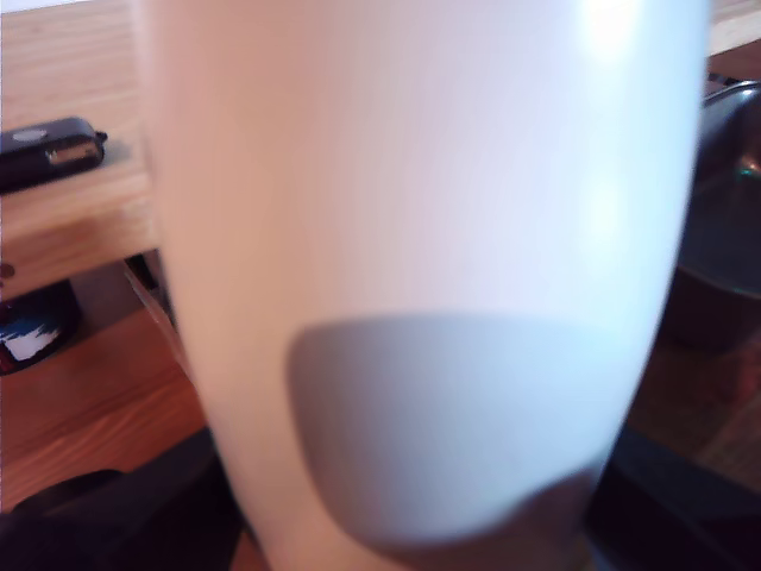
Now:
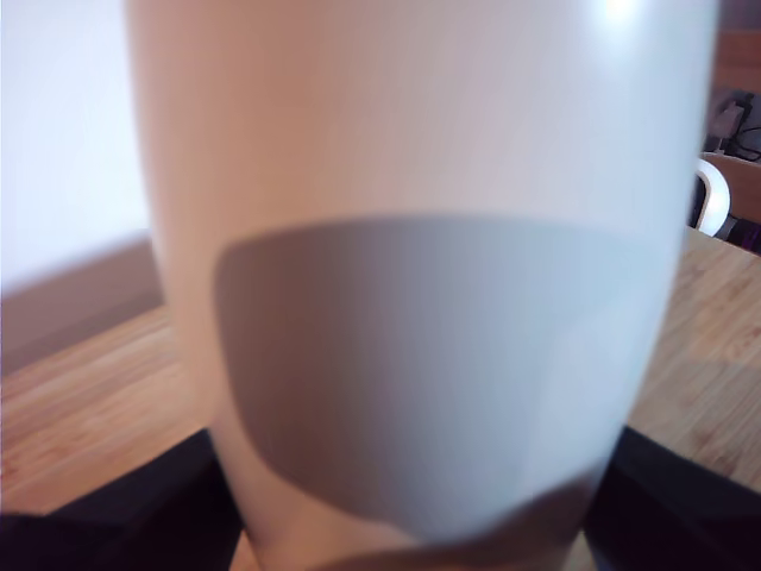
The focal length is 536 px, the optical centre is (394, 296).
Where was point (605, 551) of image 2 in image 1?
on the gripper
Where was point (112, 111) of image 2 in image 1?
out of view
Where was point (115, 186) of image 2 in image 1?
out of view
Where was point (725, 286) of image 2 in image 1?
out of view
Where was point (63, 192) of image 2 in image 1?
out of view
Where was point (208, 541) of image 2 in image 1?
on the gripper
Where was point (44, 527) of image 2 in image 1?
on the gripper
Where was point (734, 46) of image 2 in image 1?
out of view
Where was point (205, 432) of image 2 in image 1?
on the gripper
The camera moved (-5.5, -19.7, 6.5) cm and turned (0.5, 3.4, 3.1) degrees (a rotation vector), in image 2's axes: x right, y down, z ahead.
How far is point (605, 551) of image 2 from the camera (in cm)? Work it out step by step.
In image 1: it moves with the camera, so can't triangulate
Depth ≈ 9.8 cm
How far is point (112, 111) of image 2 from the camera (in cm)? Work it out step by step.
In image 1: out of view, so can't triangulate
Depth ≈ 34.8 cm
